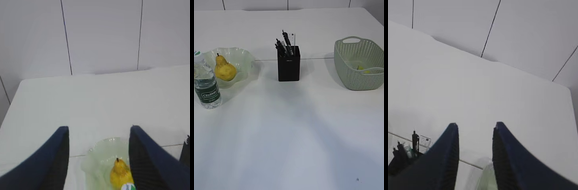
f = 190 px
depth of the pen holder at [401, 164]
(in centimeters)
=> ~46.1 cm
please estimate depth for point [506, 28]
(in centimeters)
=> ~86.2 cm
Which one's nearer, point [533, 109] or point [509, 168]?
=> Point [509, 168]
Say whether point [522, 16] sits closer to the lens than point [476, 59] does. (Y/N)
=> Y
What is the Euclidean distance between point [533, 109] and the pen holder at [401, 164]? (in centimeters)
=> ~55.6 cm
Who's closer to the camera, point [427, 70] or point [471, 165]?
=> Point [471, 165]
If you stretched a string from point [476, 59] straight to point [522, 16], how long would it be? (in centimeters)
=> ~29.6 cm
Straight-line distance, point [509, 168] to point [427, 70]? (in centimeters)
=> ~79.6 cm
